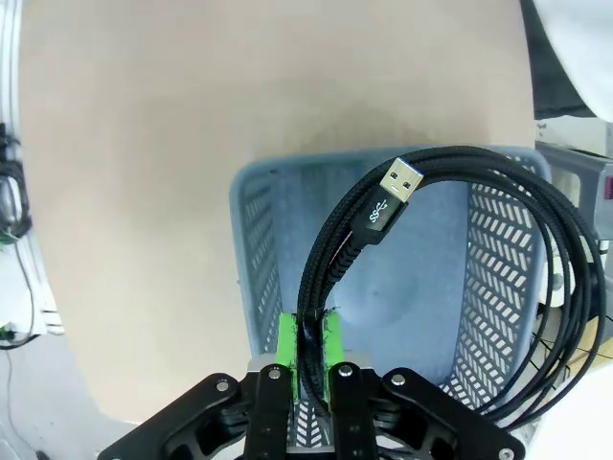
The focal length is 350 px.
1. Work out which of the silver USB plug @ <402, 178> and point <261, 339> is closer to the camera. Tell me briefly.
the silver USB plug @ <402, 178>
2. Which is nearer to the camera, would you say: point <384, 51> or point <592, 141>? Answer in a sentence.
It looks like point <384, 51> is nearer.
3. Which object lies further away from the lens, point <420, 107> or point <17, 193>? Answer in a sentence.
Point <17, 193> is the more distant one.
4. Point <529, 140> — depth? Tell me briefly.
Roughly 12.4 inches from the viewpoint.
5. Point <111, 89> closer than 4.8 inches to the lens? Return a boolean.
false
